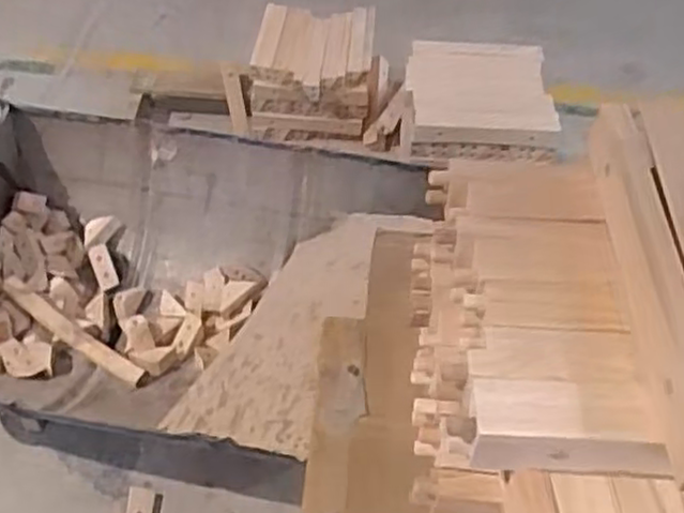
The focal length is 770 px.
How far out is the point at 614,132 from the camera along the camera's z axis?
0.512m

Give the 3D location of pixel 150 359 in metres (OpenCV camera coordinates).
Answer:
(-0.336, 0.180, 1.327)

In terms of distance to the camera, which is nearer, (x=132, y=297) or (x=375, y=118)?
(x=132, y=297)

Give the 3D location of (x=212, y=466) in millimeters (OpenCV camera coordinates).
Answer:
(-225, 364, 1327)

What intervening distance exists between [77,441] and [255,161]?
0.586m

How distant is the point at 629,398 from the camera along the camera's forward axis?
412 millimetres

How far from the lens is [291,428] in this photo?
1015mm

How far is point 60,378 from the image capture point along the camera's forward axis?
1291 mm

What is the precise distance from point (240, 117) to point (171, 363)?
2.815 feet

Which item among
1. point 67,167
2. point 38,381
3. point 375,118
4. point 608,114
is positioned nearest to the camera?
point 608,114

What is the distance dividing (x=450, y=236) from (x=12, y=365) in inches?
40.27

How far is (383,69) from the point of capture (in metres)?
1.791

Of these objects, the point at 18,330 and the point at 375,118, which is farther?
the point at 375,118

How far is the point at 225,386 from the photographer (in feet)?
3.778

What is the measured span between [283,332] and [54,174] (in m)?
0.584

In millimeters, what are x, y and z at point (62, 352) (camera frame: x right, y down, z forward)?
(-491, 170, 1322)

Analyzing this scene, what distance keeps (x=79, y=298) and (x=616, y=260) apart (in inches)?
44.05

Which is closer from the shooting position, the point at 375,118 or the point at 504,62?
the point at 504,62

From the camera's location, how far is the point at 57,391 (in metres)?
1.265

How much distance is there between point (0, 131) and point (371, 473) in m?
1.145

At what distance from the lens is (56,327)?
4.358ft

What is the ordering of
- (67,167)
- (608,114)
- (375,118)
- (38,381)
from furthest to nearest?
(375,118) → (67,167) → (38,381) → (608,114)

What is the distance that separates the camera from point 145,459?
52.56 inches
